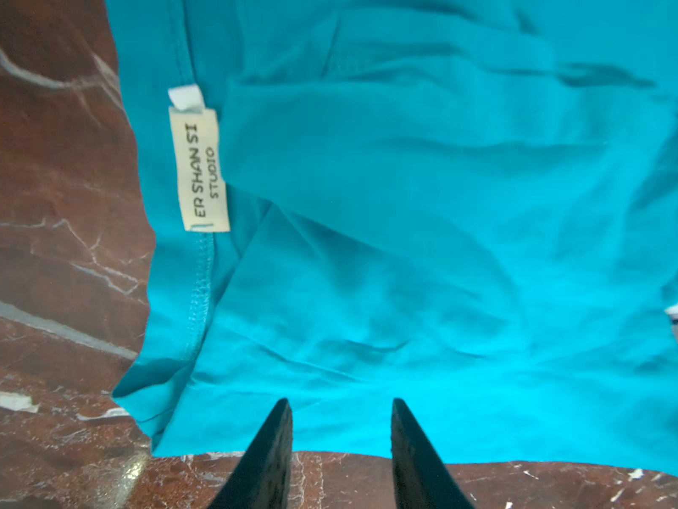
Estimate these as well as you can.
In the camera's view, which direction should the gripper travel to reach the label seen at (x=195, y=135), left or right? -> Left
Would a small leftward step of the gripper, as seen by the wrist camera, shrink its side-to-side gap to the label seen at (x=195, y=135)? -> Yes
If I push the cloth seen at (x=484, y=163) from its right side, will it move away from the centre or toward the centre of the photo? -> Toward the centre
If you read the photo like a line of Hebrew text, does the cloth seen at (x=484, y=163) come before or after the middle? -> Before
